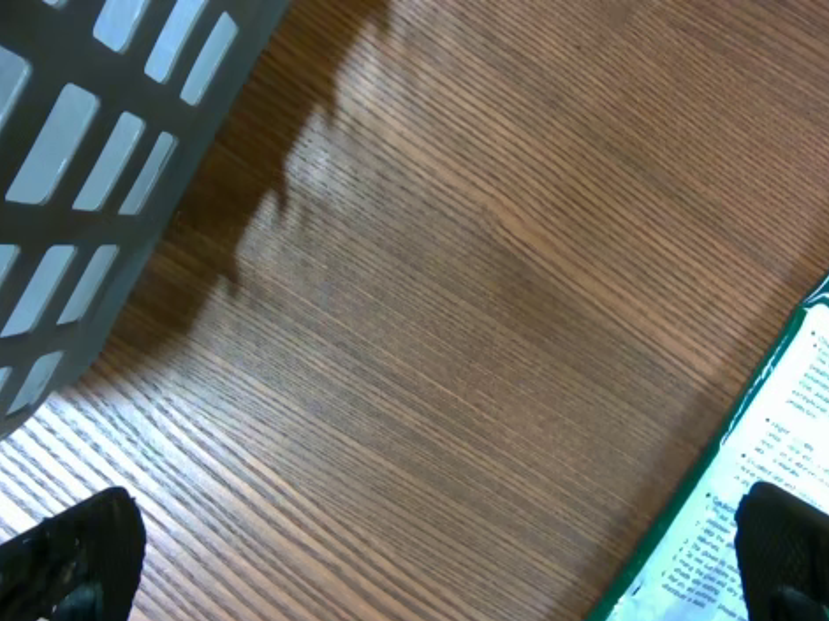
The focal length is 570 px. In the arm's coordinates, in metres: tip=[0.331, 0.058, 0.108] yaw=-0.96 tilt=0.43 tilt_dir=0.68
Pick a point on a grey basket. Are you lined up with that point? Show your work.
Grey basket: pixel (55, 99)
Going straight down, the gripper lands at: (450, 399)
Offset right in the image ≈ -0.087 m
Offset up in the image ≈ 0.080 m
Image right, in the arm's axes = (cos(yaw), sin(yaw)) = (cos(-0.96), sin(-0.96)) = (0.574, -0.819)
Image up, in the arm's axes = (-sin(yaw), cos(yaw)) = (0.819, 0.574)
Move = offset right × image right + offset up × image up = -0.087 × (0.574, -0.819) + 0.080 × (0.819, 0.574) = (0.016, 0.117) m
Goal = tip + move = (0.331, 0.058) + (0.016, 0.117) = (0.347, 0.175) m
Length of the move = √(0.016² + 0.117²) = 0.118 m
Lined up (within 0.02 m)? 0.118 ≥ 0.02, so no
